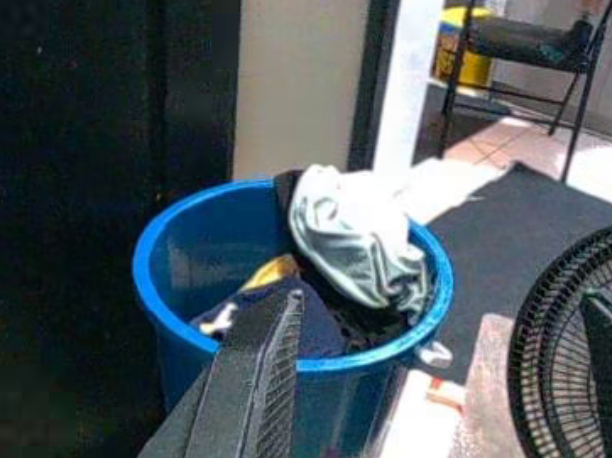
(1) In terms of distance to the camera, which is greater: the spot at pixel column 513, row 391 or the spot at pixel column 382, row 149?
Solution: the spot at pixel column 382, row 149
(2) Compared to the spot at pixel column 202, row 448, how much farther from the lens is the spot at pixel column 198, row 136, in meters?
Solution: 0.678 metres
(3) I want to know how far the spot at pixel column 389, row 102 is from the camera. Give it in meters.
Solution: 1.523 metres
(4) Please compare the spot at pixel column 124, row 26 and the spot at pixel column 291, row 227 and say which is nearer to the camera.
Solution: the spot at pixel column 124, row 26
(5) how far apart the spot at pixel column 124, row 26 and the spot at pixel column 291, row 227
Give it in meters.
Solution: 0.254 metres
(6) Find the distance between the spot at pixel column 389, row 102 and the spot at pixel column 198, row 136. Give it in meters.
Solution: 0.848 metres
